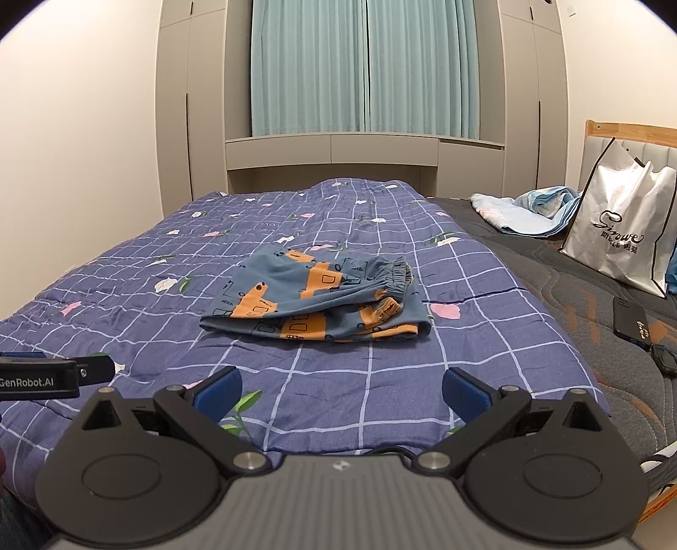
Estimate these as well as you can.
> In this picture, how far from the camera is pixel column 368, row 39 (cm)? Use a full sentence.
Measured from the camera, pixel column 368, row 39 is 179.5 cm away.
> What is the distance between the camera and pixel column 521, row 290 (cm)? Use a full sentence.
Pixel column 521, row 290 has a depth from the camera of 38.1 cm.
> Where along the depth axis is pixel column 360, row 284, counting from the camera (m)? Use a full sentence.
Pixel column 360, row 284 lies at roughly 0.345 m from the camera.
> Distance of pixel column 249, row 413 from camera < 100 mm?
No.
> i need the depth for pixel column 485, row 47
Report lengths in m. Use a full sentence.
The distance between the lens and pixel column 485, row 47 is 1.632 m.
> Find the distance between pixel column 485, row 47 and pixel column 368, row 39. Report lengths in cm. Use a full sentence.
Pixel column 485, row 47 and pixel column 368, row 39 sit about 90.0 cm from each other.
